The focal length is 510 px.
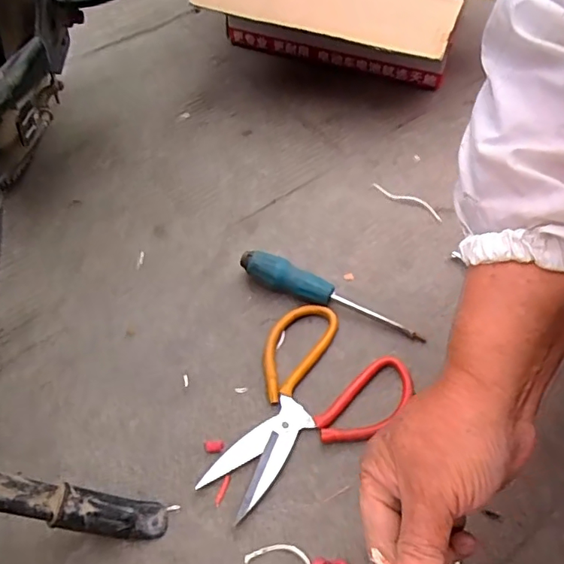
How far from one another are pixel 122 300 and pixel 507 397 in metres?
0.38

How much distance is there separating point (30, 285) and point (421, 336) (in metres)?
0.40

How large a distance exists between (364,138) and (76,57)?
1.399ft

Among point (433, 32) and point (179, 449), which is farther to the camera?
point (433, 32)

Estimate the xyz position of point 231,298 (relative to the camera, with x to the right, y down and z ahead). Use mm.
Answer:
(-51, 17, 519)

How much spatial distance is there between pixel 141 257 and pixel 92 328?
0.300ft

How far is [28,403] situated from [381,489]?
13.12 inches

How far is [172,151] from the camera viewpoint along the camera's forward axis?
0.63m

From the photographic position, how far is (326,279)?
1.724 feet

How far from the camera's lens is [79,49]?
0.73 metres

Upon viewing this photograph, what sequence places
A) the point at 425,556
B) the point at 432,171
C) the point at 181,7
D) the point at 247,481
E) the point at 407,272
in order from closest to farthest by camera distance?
the point at 425,556, the point at 247,481, the point at 407,272, the point at 432,171, the point at 181,7

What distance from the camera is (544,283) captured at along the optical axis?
0.26 m

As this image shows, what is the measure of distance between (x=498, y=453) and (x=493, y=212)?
12.5cm

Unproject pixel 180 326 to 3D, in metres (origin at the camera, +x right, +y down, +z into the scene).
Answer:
(-0.100, 0.044, 0.501)

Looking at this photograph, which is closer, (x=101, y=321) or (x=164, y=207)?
(x=101, y=321)

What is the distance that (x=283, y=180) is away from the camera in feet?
1.98

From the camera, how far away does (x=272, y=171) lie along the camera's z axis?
2.004 feet

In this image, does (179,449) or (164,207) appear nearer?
(179,449)

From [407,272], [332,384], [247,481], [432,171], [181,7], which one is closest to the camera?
[247,481]

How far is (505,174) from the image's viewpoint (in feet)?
0.88

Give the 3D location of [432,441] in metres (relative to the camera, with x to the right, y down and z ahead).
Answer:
(0.075, 0.080, 0.256)

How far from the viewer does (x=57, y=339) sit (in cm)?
49.0

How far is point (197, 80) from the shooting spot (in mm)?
696
